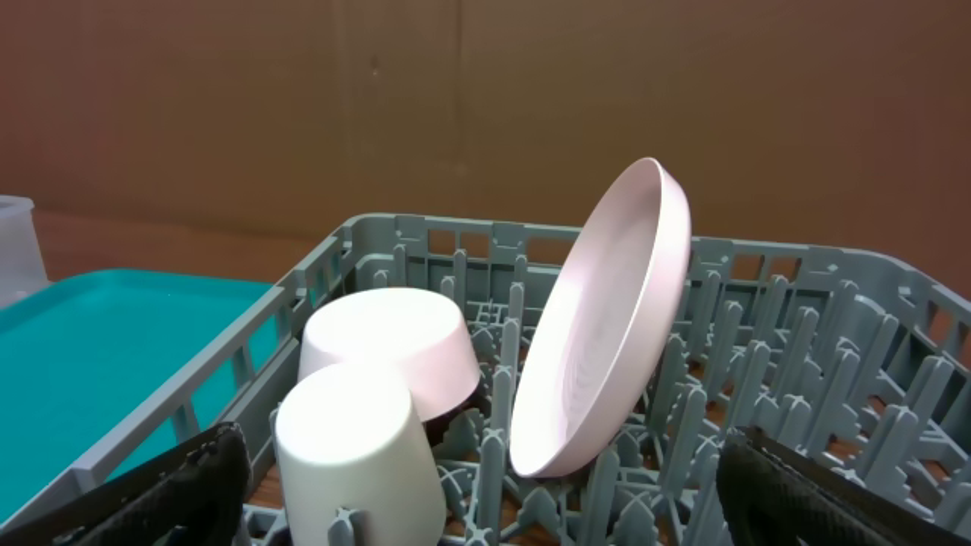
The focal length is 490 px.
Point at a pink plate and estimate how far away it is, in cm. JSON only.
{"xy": [612, 305], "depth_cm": 31.2}
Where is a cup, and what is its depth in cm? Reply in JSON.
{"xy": [355, 461], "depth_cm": 19.0}
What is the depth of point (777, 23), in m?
0.48
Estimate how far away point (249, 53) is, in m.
0.59
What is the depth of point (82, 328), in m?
0.46
